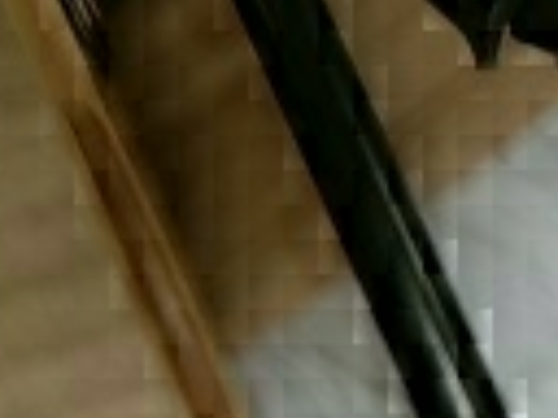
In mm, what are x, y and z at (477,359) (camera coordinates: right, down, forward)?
(50, 38, 337)

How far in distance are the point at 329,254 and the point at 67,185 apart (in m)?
0.081

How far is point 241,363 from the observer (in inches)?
16.28

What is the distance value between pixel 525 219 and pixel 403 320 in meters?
0.094

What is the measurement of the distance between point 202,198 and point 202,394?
0.105 m

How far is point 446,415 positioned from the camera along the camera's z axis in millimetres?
330

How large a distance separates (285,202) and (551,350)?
9.3cm

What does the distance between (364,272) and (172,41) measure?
0.362 ft

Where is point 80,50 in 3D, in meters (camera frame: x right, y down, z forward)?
(-0.047, -0.038, 0.320)

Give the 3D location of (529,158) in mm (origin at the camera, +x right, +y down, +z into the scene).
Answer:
(77, -15, 417)

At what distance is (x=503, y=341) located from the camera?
0.410 m

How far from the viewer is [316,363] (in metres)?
0.412

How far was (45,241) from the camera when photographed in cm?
39.5

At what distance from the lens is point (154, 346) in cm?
30.7

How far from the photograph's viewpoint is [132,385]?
1.277 feet

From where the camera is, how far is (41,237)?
1.297 feet

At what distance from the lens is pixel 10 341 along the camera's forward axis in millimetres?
392
